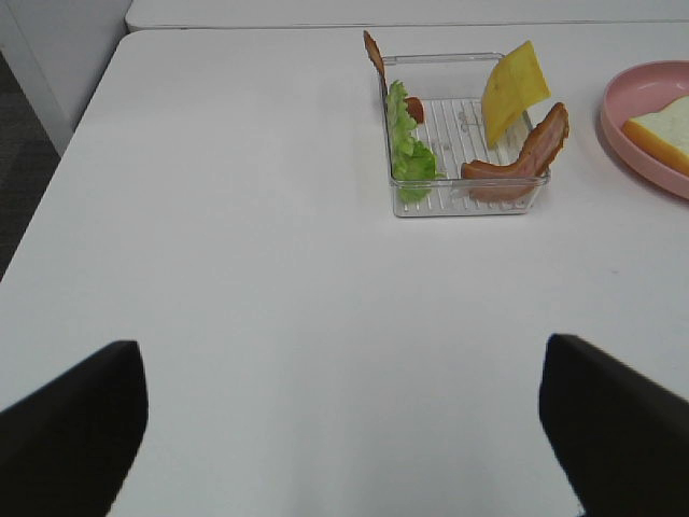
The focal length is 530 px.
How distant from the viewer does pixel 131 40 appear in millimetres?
672

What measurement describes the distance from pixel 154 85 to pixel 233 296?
31.6 centimetres

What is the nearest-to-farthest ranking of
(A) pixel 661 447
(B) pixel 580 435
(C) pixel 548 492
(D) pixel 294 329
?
(A) pixel 661 447, (B) pixel 580 435, (C) pixel 548 492, (D) pixel 294 329

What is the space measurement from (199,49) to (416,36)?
27.0cm

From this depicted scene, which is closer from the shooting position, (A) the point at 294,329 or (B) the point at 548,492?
(B) the point at 548,492

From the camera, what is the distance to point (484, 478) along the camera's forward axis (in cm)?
33.2

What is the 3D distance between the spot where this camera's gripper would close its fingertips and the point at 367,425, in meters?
0.252

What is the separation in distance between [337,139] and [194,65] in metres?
0.218

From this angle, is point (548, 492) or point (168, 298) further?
point (168, 298)

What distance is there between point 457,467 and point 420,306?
0.396ft

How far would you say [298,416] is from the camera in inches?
14.11

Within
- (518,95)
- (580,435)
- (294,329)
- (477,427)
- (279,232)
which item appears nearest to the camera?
(580,435)

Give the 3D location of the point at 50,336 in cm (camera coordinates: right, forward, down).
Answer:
(-21.8, 40.0, 7.6)

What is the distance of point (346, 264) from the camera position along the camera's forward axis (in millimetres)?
442

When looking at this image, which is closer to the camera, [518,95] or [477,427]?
[477,427]

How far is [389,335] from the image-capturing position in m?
0.398

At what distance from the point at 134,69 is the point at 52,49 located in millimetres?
103

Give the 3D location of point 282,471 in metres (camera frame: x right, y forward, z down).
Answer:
(-0.038, 0.336, 0.148)

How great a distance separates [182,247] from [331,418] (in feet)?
0.648

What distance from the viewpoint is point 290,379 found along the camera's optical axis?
375mm

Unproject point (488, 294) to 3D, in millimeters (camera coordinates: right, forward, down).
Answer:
(116, 422, 47)

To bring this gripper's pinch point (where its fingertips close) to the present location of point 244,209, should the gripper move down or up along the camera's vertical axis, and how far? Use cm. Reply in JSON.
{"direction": "up", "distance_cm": 5.5}

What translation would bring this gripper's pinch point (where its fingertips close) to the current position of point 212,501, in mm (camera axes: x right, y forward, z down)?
(-79, 204, 130)

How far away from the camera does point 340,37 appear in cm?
67.1

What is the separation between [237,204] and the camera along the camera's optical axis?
0.488 m

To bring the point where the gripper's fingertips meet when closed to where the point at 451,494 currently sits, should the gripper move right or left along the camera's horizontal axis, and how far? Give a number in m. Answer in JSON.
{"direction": "right", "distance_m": 0.066}

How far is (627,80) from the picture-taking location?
56.9cm
